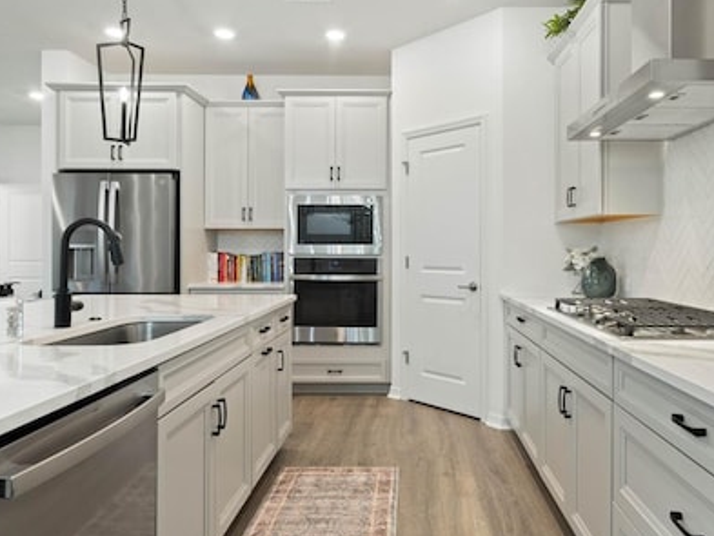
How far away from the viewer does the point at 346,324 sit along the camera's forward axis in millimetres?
4979

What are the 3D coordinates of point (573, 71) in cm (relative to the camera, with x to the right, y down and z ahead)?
(121, -109, 326)

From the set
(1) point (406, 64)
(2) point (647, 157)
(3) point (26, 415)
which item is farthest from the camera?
(1) point (406, 64)

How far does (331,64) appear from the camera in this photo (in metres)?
5.42

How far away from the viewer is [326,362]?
5010 mm

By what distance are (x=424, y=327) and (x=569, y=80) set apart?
81.1 inches

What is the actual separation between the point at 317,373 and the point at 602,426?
3335mm

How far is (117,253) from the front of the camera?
210 cm

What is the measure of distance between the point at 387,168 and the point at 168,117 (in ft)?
5.89

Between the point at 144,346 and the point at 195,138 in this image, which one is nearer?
the point at 144,346

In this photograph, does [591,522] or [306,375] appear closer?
[591,522]

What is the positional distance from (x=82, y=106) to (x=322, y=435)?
3274mm

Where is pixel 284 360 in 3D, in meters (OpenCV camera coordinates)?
(-0.40, 0.52, 3.43)

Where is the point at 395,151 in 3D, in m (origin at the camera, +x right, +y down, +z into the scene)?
(0.31, -0.92, 4.77)

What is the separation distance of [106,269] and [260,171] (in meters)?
1.46

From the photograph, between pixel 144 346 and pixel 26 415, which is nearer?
pixel 26 415

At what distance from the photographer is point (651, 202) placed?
9.47 ft

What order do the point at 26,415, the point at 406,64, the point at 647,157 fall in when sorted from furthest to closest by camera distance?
the point at 406,64 > the point at 647,157 > the point at 26,415

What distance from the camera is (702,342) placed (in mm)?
1700

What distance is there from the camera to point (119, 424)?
1345 millimetres

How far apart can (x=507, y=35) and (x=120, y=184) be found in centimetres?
315

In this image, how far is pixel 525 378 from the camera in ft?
10.7

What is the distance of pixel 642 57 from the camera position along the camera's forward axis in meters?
2.34
